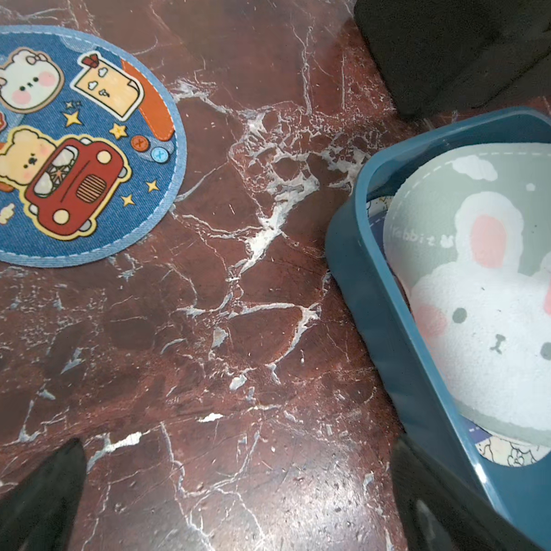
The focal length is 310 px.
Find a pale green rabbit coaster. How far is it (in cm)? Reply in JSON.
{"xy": [521, 230], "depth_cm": 19.5}
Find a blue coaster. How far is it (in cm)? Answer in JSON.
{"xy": [41, 146], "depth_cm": 21.6}
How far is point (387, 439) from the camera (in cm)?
23.2
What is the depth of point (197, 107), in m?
0.26
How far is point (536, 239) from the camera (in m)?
0.19
